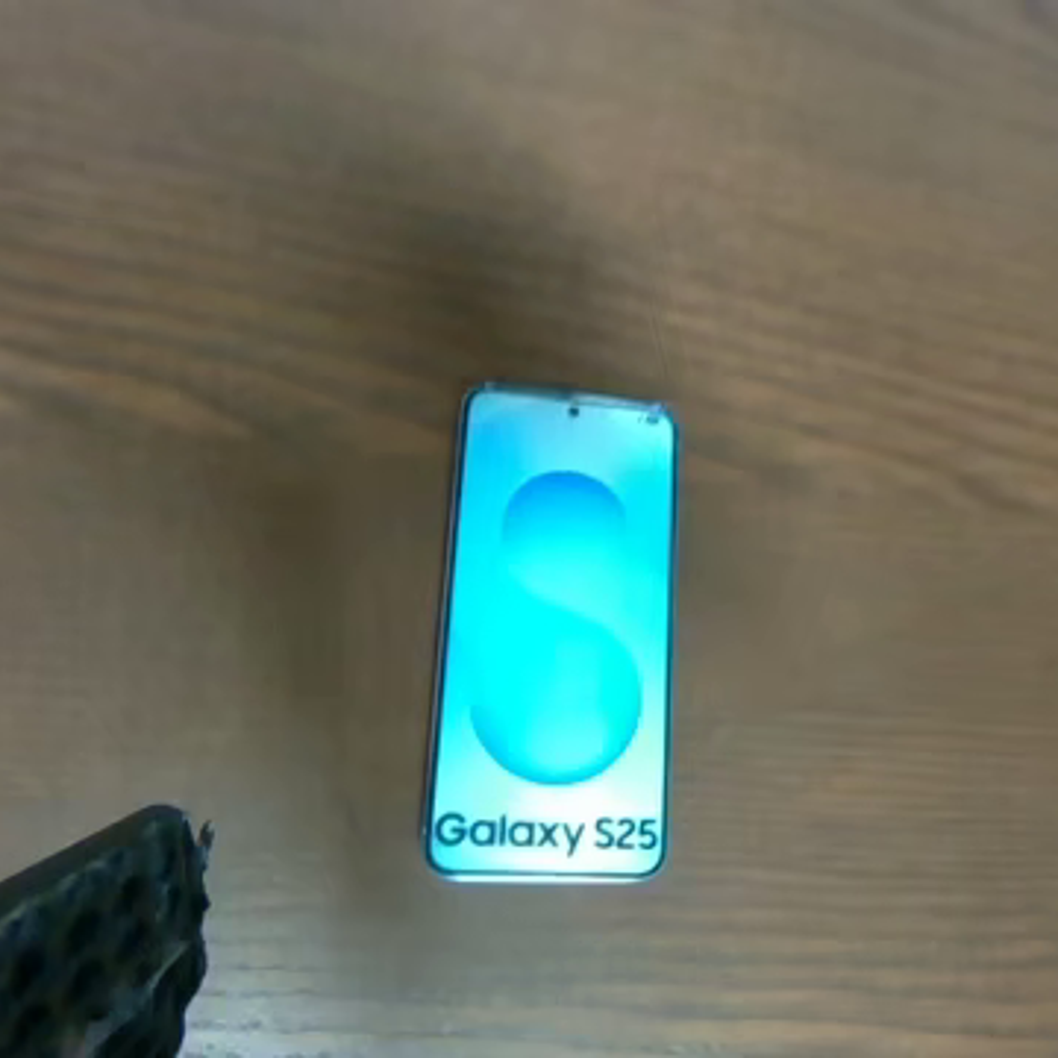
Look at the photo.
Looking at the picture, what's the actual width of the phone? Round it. roughly 0.07 metres
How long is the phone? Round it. roughly 0.15 metres
